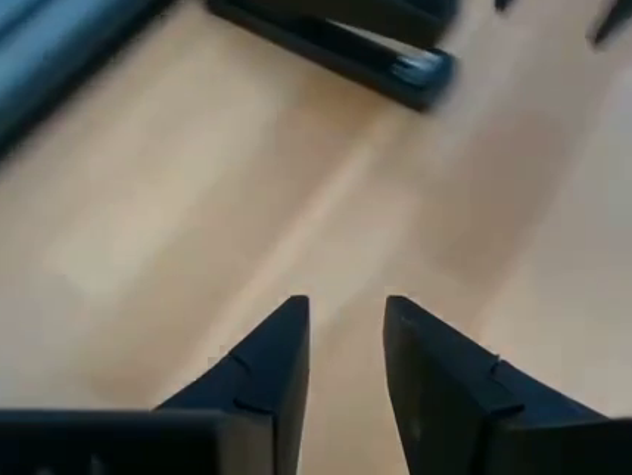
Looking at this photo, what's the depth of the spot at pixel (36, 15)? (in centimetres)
Around 28.3 cm.

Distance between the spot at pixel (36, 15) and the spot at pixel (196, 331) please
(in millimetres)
roughly 225 mm

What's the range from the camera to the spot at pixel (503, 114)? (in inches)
9.7 in or so.

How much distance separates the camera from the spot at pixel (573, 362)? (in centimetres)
Around 19.4 cm.

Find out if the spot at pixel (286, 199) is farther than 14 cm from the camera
yes

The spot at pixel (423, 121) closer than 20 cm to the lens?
no

